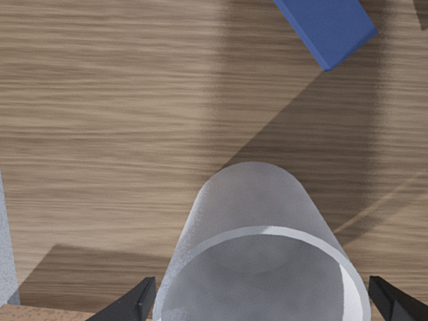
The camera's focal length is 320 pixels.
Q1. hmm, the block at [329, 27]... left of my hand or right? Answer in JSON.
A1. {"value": "right"}

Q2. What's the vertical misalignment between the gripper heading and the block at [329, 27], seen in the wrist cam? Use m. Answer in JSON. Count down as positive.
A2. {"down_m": -0.12}

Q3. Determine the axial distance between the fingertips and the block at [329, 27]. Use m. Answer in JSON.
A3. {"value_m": 0.05}

